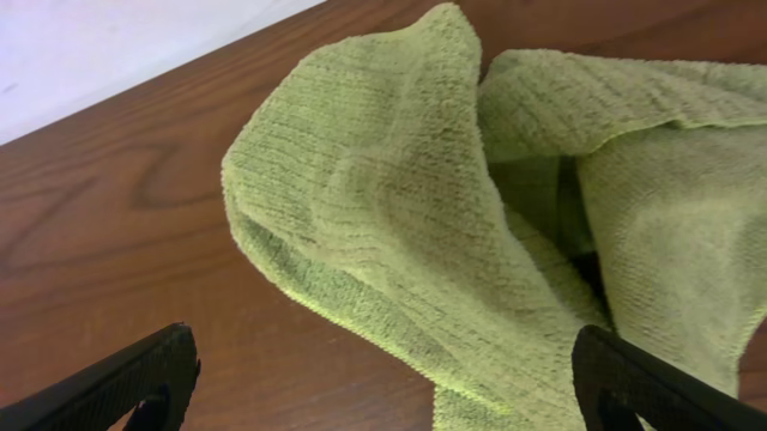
Lateral offset direction of the green cloth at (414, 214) relative to the TCP: left or right? Answer: Hmm, right.
How far forward until the jaws are level with the green cloth? Answer: That'd be 6.7 cm.
Vertically, in the gripper's view, how far is the green cloth from the jaws' center line? Answer: Approximately 0.8 cm up.
